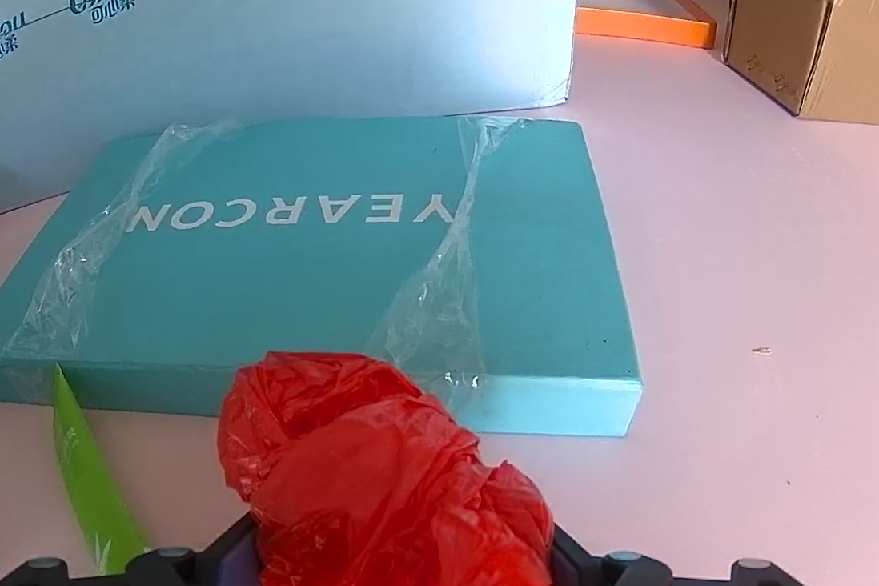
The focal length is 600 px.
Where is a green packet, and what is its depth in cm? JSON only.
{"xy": [92, 481], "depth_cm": 19.8}
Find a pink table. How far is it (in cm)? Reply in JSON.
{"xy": [792, 329], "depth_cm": 24.8}
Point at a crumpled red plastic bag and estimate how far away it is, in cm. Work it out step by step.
Pixel: (383, 499)
Opposite edges: (250, 506), (552, 544)
Span in the image = sqrt((552 - 250)**2 + (544 - 506)**2) = 304 px
Actual span ~ 5.9 cm
Distance = focal length * actual span / span in the image = 600 * 5.9 / 304 = 11.6 cm
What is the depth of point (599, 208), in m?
0.259
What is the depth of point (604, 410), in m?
0.209
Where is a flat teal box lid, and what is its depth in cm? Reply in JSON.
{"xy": [352, 282], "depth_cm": 23.9}
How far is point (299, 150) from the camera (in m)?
0.308
